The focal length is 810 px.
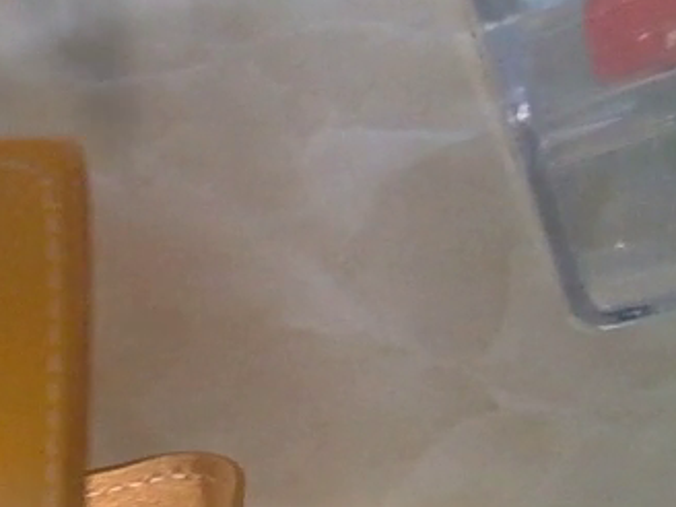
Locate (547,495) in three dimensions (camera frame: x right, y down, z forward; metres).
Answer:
(0.027, 0.031, 0.108)

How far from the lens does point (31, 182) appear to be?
114 mm

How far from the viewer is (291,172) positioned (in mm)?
112

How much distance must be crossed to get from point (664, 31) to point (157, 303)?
0.074 metres

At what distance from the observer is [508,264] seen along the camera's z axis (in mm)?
107

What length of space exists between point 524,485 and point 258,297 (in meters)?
0.043

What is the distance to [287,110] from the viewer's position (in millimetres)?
111

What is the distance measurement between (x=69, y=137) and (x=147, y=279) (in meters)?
0.025

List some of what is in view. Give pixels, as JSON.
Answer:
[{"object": "clear box", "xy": [672, 170]}]

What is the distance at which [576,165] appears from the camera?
10.4 cm

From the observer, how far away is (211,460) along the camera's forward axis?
0.384ft

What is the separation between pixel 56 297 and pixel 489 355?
0.060 metres

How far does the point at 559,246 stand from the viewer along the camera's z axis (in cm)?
10.6

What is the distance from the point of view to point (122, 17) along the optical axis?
0.115 meters

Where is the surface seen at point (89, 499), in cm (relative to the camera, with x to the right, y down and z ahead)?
(-3.8, 3.8, 12.0)
